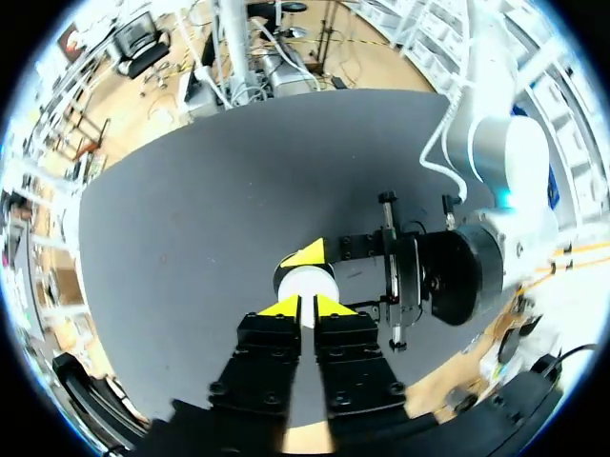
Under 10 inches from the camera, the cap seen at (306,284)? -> yes
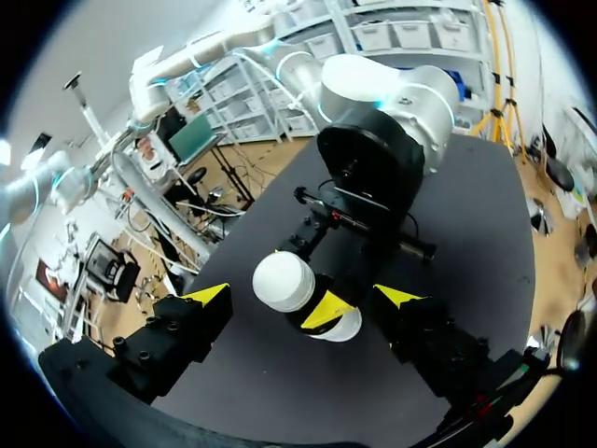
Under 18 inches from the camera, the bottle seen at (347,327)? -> yes
